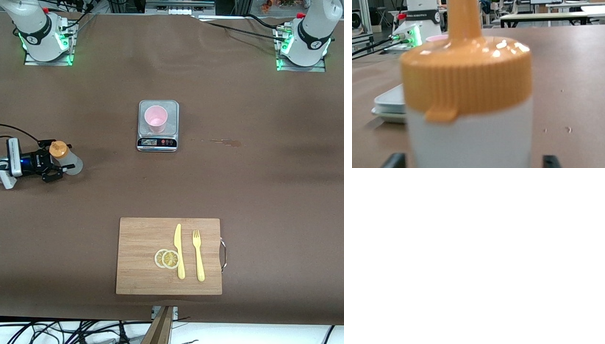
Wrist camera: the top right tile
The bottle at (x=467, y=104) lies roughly 3.3 inches from the fingertips.
